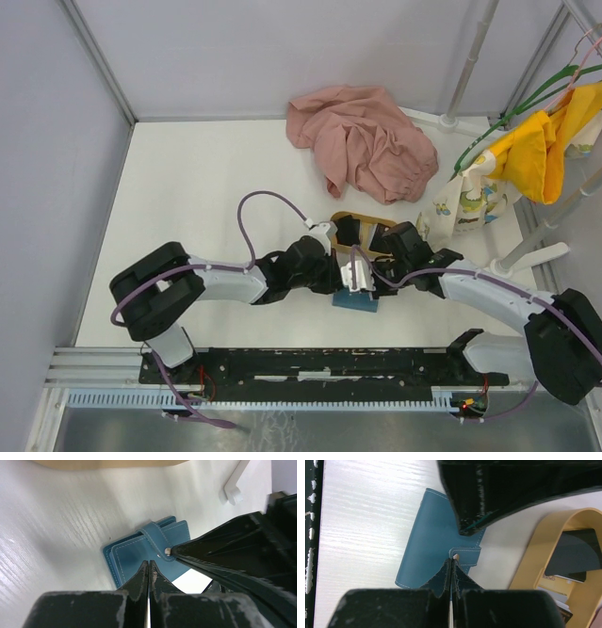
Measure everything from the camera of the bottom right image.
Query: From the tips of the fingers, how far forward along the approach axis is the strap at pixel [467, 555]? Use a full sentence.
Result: The forward distance from the fingertips along the gripper's pointing direction to the strap at pixel [467, 555] is 1.2 cm.
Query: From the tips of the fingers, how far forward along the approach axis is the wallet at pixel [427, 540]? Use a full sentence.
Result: The forward distance from the fingertips along the gripper's pointing direction to the wallet at pixel [427, 540] is 1.9 cm.
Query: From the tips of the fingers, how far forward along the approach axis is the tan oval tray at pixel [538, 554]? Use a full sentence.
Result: The forward distance from the fingertips along the gripper's pointing direction to the tan oval tray at pixel [538, 554] is 1.9 cm.
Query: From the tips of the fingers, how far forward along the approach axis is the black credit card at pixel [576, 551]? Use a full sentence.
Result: The forward distance from the fingertips along the gripper's pointing direction to the black credit card at pixel [576, 551] is 3.3 cm.
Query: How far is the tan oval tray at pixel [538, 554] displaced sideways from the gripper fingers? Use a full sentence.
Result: In the left-right direction, the tan oval tray at pixel [538, 554] is displaced from the claw by 10.0 cm to the right.
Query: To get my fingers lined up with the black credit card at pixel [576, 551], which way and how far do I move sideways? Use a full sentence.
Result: Seen from the wrist camera, the black credit card at pixel [576, 551] is offset from the fingertips by 16.0 cm to the right.
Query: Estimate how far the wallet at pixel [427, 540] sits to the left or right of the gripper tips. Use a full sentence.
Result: Seen from the wrist camera, the wallet at pixel [427, 540] is offset from the fingertips by 2.4 cm to the left.
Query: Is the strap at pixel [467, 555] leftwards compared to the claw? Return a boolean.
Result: false
